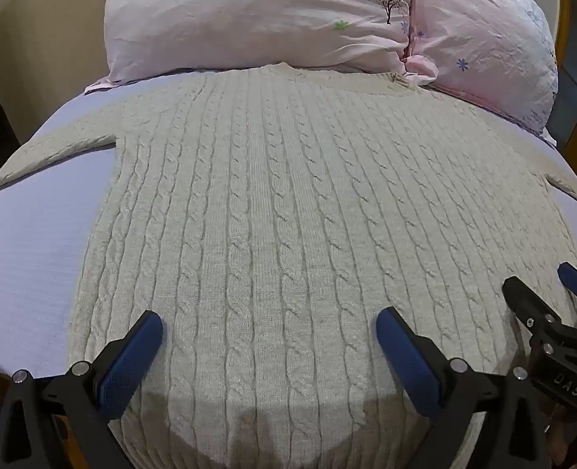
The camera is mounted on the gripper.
Question: Compute the depth of point (236,38) in camera coordinates.
Answer: ~29.1 cm.

Question: depth from camera for point (154,250)
Answer: ~12.6 cm.

Question: Could you tell me how far apart point (101,52) and point (102,248) really are?
Answer: ~62.6 cm.

Question: Would point (101,52) be more than 20 cm from the camera in this shot? (yes/no)
Answer: Yes.

Question: what depth is point (168,201) at
Answer: ~14.8 cm.

Question: Estimate the distance between the camera and point (102,248).
Answer: ~12.3 cm.

Question: How far does point (234,331) sit from point (380,444)?
Answer: ~8.1 cm.

